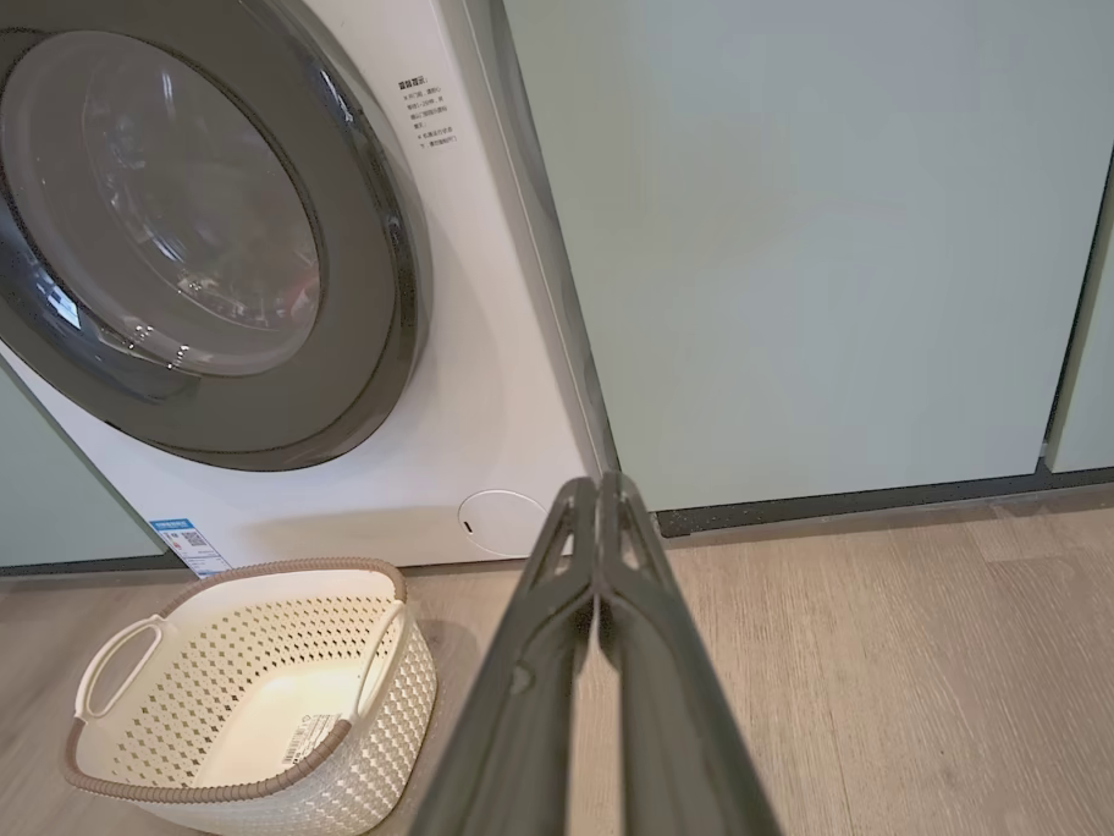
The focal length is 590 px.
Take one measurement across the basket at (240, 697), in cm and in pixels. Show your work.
Physical span ≈ 32.2 cm
Edges: (76, 697), (434, 697)
Span in pixels = 434 - 76 = 358 px
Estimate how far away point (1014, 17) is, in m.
0.38
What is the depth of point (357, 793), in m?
0.46
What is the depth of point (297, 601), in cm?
63.5
